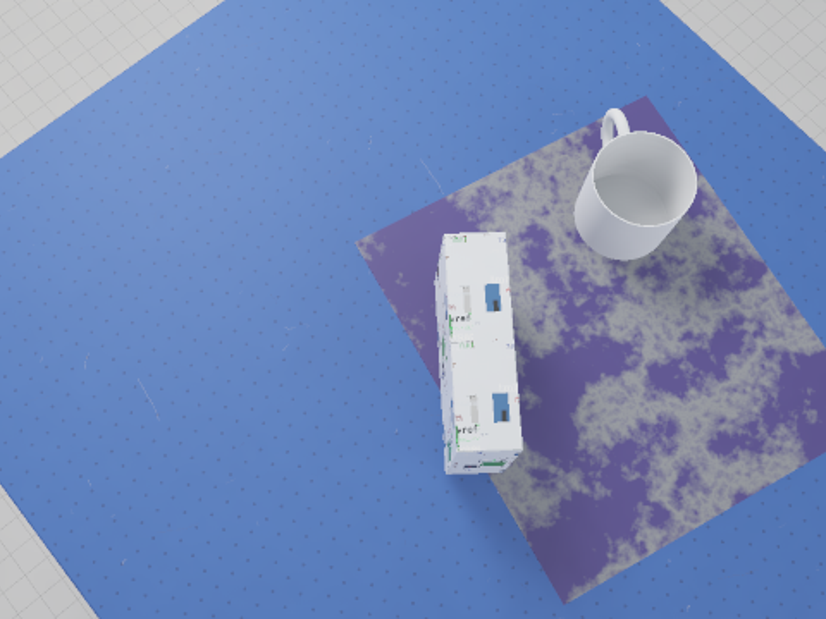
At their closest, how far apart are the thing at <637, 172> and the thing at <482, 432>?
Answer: 9.2 centimeters
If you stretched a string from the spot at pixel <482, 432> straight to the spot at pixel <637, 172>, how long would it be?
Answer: 31.6 centimeters
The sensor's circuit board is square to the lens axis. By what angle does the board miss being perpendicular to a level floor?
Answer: 72 degrees
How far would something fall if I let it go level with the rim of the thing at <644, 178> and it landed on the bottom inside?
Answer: 7.8 centimeters
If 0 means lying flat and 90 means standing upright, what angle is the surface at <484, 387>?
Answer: 0 degrees
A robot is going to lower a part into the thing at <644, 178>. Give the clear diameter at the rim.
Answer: 8.3 centimeters
